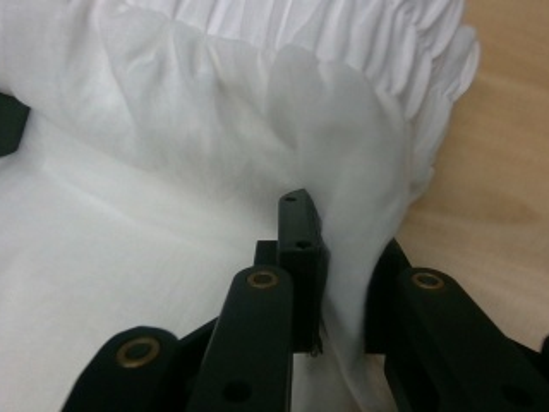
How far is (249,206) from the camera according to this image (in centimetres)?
11.4

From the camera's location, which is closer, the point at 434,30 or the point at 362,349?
the point at 362,349

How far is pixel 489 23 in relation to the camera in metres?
0.15

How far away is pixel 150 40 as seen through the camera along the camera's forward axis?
0.13 m

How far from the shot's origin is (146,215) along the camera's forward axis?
129 millimetres

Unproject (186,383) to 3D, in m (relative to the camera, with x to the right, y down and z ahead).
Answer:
(-0.014, 0.029, 0.061)

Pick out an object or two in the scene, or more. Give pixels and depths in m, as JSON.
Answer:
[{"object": "dress", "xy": [180, 129], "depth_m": 0.119}]

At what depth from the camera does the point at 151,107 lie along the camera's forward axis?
0.402 ft

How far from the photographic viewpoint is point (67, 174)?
0.14m

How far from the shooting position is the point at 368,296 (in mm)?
79

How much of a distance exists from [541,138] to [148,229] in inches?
5.42

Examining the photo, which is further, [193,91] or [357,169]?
[193,91]

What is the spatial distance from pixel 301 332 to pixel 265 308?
20mm

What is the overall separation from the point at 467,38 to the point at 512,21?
0.06m

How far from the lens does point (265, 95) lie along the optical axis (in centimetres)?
11.7

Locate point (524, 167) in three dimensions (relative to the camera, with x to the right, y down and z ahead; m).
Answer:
(0.083, -0.013, 0.121)

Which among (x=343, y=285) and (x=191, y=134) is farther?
(x=191, y=134)
